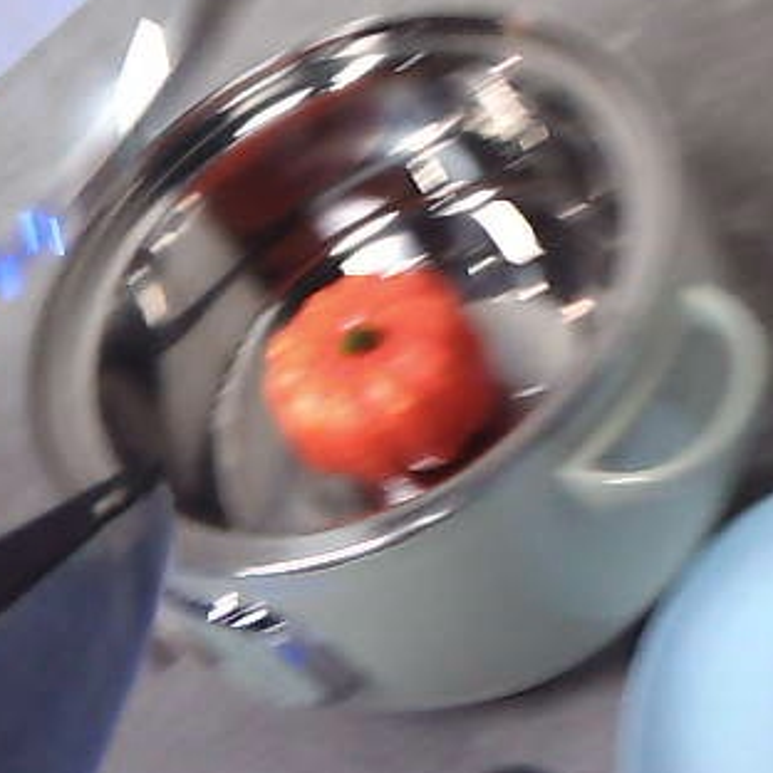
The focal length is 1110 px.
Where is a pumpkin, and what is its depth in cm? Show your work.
Position in the image: (380, 375)
Endpoints: (279, 432), (476, 327)
Size in the image = √((476 − 279)² + (432 − 327)²) = 223 px
Physical size ≈ 7.7 cm
Depth = focal length × physical size ÷ size in the image = 1110 × 7.7 ÷ 223 = 38.3 cm
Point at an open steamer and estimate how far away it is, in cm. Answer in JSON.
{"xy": [511, 595], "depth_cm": 33.2}
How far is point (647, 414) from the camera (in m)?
0.32
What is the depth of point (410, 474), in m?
0.39
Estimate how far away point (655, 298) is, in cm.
32.3
